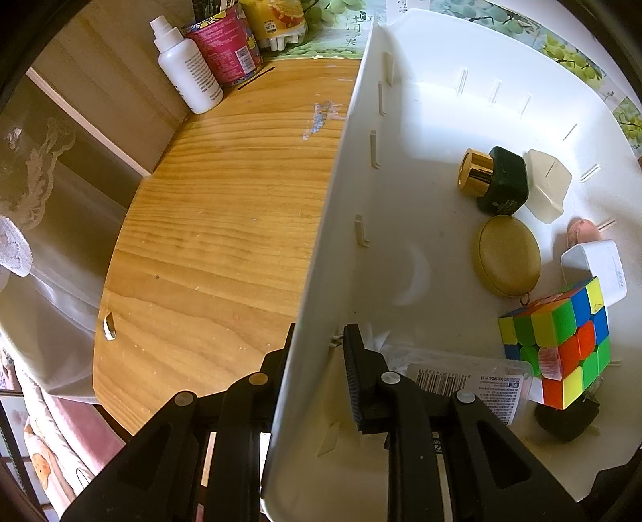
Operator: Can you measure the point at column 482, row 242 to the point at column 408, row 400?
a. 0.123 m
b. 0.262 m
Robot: a.
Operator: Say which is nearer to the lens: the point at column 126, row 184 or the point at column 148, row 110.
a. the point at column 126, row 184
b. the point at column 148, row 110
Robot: b.
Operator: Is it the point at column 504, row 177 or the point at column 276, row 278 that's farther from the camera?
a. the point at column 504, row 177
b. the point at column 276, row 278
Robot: b.
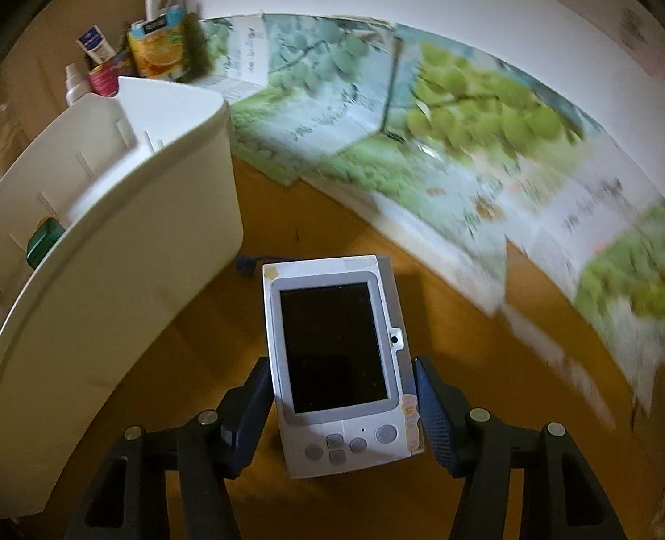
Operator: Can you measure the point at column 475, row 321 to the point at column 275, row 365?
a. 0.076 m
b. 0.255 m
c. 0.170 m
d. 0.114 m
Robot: d.
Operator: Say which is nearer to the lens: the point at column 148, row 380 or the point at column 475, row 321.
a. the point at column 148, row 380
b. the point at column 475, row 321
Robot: a.
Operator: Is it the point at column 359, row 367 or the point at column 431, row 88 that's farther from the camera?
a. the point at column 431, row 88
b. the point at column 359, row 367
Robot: a.
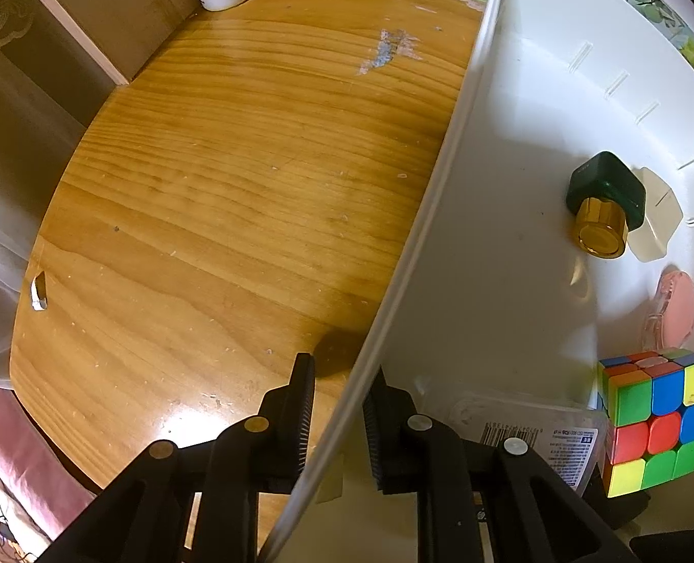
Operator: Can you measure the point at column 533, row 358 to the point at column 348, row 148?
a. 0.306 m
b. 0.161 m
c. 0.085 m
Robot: b.
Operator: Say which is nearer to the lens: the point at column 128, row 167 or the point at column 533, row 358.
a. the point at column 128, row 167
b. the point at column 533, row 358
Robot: b.
